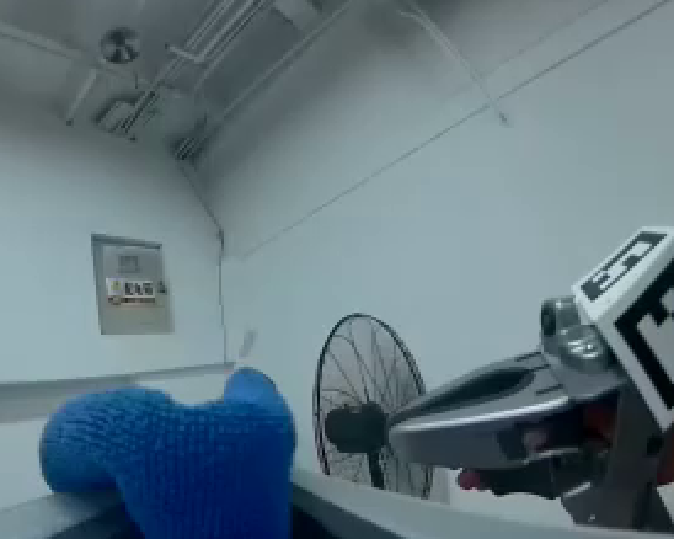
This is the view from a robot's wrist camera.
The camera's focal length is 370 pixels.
From the viewpoint of this photo, pixel x=143, y=99 is 6.3 ft away.
Relative to the camera, pixel x=372, y=392 sits at a depth of 4.7 ft.
Along the camera's viewing axis, pixel x=207, y=35 is 6.0 ft out.
